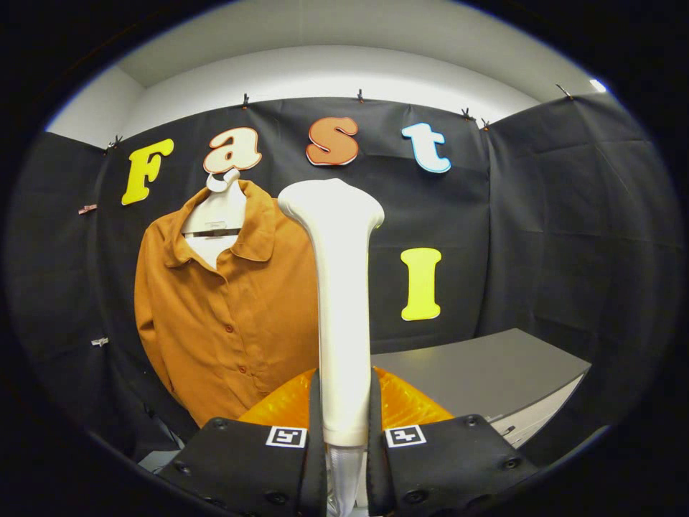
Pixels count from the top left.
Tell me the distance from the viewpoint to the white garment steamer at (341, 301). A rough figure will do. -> Maybe 12 centimetres.
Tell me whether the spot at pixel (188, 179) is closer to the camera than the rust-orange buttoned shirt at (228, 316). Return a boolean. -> false
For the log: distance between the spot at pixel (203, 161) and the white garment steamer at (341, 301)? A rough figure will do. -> Straight line: 91 centimetres.
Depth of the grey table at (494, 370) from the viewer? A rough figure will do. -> About 35 centimetres.
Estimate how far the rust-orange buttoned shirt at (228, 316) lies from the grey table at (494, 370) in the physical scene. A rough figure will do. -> About 52 centimetres apart.
